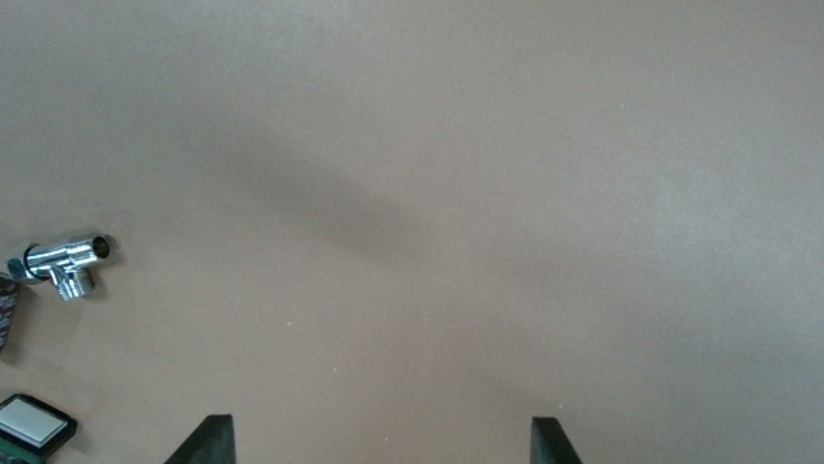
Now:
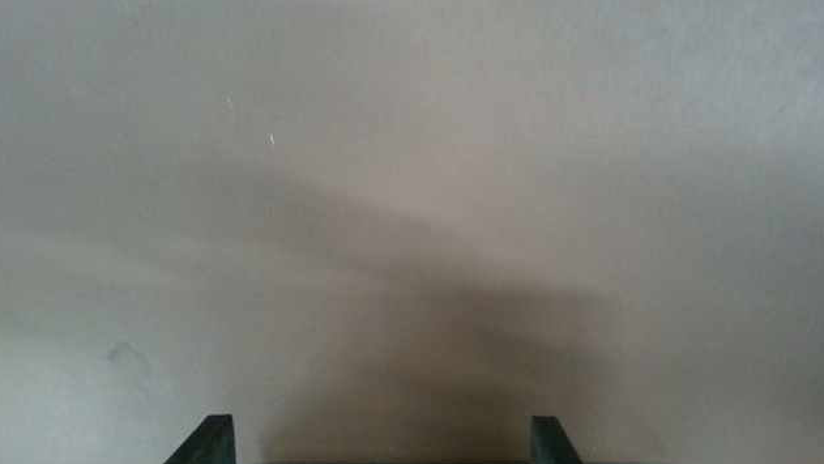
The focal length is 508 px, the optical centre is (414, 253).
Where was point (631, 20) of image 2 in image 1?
[669, 457]
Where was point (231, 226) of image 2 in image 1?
out of view
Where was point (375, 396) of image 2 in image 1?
out of view
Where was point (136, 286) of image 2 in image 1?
out of view
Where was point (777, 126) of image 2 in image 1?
out of view
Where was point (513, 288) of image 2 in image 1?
out of view
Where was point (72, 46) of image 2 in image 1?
[287, 381]
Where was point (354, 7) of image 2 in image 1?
[493, 409]
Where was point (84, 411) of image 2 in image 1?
out of view
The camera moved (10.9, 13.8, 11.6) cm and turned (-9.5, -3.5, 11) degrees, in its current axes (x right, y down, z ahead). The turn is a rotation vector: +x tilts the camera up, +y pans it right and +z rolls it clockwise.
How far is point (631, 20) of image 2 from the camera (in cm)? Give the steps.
In image 1: (669, 457)
Lens distortion: small
With the camera's turn undone = (669, 457) rotated by (9.5, 3.5, -11) degrees = (723, 316)
Parallax in y = 316 - 20 = 296 px
Pixels from centre = 316 - 253 = 63 px
Depth = (focal length * move down - pixels from centre * move ahead) / parallax = (508 * 13.8 - 63 * 11.6) / 296 = (7010.4 - 730.8) / 296 = 6279.6 / 296 = 21.2 cm
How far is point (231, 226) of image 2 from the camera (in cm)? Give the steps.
In image 1: out of view, so can't triangulate
Depth by eye ~ 26.6 cm
